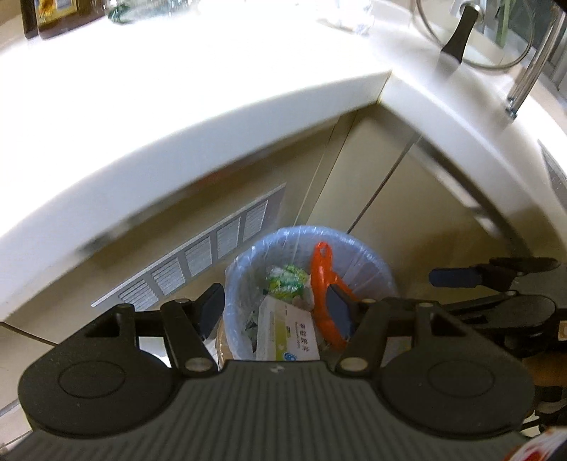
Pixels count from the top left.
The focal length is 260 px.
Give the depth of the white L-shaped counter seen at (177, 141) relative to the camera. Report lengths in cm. Approx. 11 cm
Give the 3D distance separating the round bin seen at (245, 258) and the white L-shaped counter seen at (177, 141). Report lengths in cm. Approx. 24 cm
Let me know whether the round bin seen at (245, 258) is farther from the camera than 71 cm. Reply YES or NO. NO
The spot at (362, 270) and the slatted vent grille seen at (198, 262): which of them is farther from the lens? The spot at (362, 270)
